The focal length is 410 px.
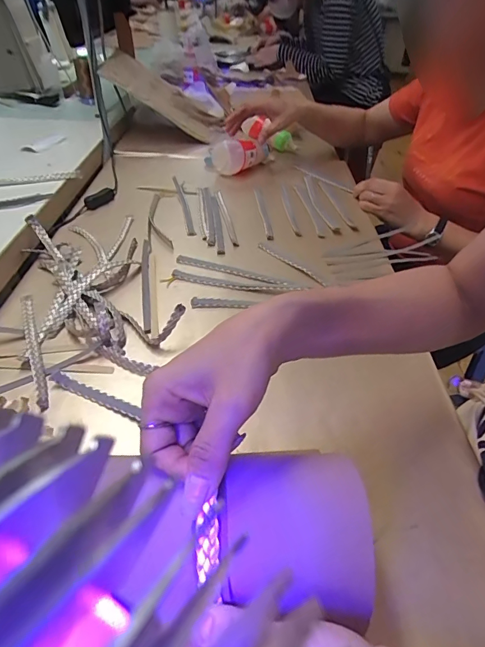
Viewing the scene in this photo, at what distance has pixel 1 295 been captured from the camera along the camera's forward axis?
51.7cm

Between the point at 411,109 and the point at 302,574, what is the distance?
37.70 inches

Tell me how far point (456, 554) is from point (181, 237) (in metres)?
0.525

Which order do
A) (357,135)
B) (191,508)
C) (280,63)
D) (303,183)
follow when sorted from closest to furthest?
(191,508) → (303,183) → (357,135) → (280,63)

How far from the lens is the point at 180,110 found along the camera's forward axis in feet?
3.255

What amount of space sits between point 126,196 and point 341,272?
0.420m

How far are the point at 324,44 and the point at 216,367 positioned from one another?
169.8 centimetres

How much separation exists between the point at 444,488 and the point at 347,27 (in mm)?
1712

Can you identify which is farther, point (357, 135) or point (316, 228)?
point (357, 135)

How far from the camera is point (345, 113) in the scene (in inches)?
37.25

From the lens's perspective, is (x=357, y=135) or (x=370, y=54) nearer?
(x=357, y=135)

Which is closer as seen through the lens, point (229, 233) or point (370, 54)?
point (229, 233)

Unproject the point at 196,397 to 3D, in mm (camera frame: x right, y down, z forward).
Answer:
(-26, 43, 236)

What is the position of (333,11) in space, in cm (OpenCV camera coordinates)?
(32.9, -113.2, 148.3)

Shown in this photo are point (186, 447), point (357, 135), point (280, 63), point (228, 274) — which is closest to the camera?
point (186, 447)

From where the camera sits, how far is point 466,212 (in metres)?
0.717

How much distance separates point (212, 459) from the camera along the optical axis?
0.695 ft

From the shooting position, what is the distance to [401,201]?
27.94 inches

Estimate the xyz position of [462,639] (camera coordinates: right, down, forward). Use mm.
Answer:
(150, 216, 279)

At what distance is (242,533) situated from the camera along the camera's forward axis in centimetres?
22.2

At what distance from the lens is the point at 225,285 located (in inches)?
21.97

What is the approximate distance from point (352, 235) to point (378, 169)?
7.325 feet

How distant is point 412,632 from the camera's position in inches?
10.90
